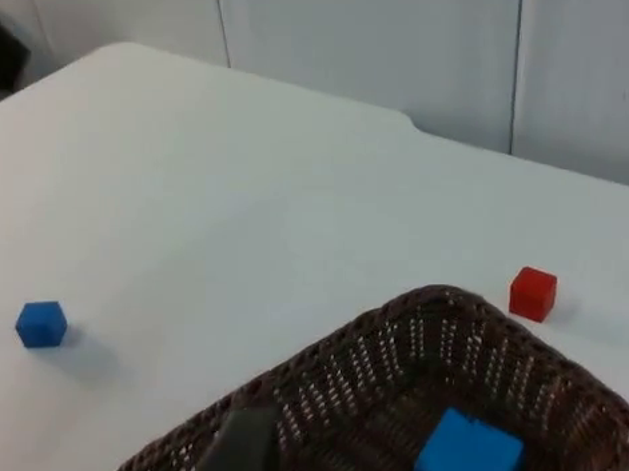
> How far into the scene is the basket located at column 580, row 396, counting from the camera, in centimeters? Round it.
53 cm
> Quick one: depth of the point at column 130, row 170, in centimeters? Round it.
91 cm
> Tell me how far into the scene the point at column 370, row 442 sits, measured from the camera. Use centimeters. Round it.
57 cm
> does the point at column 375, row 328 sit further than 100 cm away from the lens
Nope
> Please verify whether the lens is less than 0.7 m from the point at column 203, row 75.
Nope
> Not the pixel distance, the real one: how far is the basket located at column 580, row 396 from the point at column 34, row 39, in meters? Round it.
1.09 m
